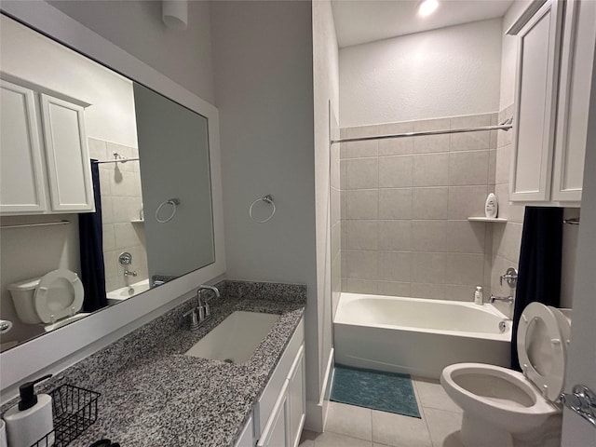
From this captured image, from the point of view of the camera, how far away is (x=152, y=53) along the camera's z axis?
112 cm

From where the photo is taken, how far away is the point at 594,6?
3.12ft

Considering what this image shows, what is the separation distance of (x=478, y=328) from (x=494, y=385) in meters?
0.88

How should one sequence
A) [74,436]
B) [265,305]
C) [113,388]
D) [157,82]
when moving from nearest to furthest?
[74,436] < [113,388] < [157,82] < [265,305]

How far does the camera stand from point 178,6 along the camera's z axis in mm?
1119

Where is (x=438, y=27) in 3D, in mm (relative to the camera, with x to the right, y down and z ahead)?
(1290, -1804, 2318)

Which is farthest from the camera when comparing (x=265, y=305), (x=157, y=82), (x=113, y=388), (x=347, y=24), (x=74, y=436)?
(x=347, y=24)

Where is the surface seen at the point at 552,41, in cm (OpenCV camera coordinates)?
(118, -84, 116)

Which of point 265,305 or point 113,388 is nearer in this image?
point 113,388

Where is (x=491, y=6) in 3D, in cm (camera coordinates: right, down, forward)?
(159, -178, 208)

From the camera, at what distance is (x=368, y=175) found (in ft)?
8.54

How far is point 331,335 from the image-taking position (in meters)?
2.18

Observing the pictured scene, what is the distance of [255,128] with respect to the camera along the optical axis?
4.95 ft

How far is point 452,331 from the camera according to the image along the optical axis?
201 centimetres

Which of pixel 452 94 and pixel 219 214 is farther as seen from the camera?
pixel 452 94

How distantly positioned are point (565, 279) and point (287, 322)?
1.68m

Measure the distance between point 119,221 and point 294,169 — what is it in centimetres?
88

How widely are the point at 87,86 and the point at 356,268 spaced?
2495 millimetres

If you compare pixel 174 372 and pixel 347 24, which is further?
pixel 347 24

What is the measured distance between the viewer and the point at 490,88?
2.27m

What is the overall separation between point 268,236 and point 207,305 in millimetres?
516

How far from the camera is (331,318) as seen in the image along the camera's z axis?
2.10m

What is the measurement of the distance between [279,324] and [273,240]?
0.50 meters
